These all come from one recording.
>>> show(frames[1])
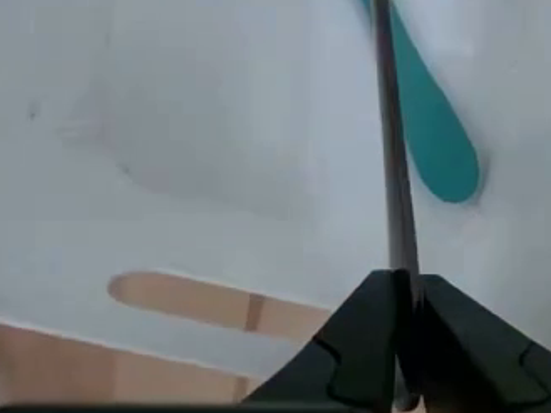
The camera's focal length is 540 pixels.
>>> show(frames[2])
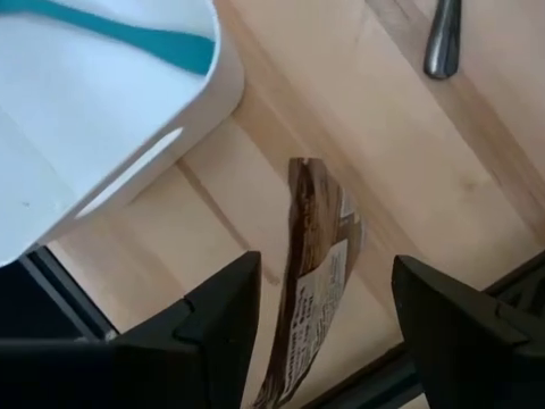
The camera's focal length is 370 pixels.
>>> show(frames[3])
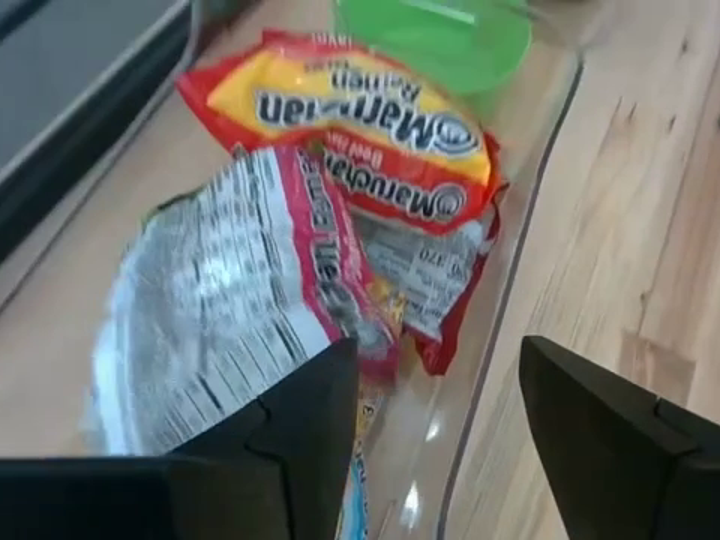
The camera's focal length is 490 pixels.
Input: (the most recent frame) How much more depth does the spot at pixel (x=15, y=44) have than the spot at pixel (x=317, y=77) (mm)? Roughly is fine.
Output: The gap is 127 millimeters.
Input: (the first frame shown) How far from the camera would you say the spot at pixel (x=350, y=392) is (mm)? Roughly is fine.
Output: That's 60 millimeters.
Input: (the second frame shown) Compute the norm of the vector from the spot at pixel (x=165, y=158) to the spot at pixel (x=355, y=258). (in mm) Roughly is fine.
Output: Just about 112 millimeters.
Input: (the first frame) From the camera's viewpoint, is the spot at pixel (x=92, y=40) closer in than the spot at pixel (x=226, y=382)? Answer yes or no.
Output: Yes.
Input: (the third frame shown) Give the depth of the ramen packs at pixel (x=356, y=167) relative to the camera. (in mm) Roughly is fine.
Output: 191 millimeters.
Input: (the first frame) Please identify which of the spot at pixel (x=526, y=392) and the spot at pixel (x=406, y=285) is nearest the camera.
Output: The spot at pixel (x=526, y=392) is nearer the lens.
